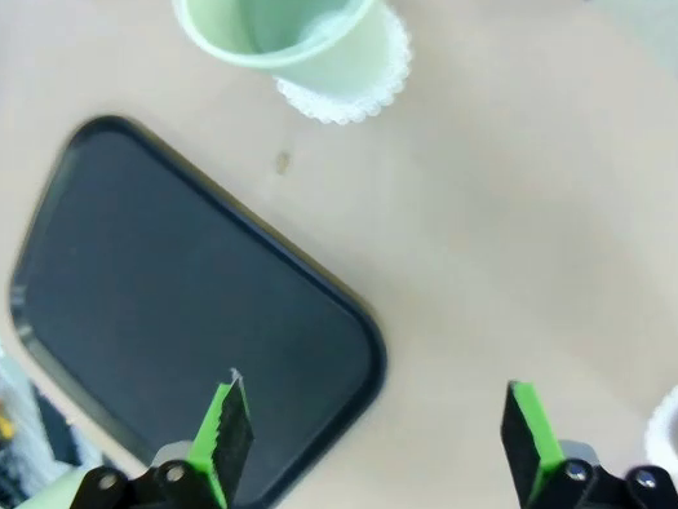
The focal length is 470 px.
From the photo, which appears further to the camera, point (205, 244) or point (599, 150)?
point (205, 244)

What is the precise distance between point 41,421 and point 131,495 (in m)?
0.70

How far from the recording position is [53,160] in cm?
37.7

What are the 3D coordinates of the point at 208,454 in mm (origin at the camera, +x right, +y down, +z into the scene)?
(-32, 48, 103)

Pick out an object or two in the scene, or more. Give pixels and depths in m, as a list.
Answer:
- mint cup (282, 1): 0.262 m

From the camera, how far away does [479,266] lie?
1.053 feet

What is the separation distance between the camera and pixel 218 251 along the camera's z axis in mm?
351

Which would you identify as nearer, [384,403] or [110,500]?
[110,500]

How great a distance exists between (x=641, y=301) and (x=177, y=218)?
1.191ft

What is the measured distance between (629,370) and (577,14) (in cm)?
27.4

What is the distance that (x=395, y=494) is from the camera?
364 mm

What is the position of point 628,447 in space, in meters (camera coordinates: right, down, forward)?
(0.243, 0.163, 0.319)

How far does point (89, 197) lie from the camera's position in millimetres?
367

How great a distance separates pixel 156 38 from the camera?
340 mm

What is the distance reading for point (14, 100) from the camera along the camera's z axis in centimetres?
37.8

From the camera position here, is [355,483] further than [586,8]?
Yes

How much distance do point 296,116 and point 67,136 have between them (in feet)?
0.72

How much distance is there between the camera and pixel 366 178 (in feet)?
1.07
